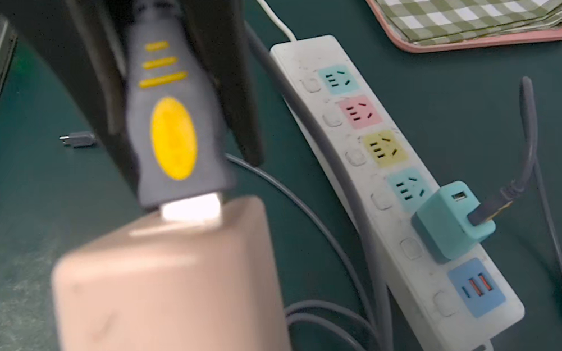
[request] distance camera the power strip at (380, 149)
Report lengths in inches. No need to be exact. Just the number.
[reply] 14
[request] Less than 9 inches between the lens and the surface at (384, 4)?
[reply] no
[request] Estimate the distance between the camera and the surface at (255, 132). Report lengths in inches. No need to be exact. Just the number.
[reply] 3
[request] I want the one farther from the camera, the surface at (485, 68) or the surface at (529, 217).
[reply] surface at (485, 68)
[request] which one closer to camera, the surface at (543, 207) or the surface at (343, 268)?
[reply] surface at (343, 268)
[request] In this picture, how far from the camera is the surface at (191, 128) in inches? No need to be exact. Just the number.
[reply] 3
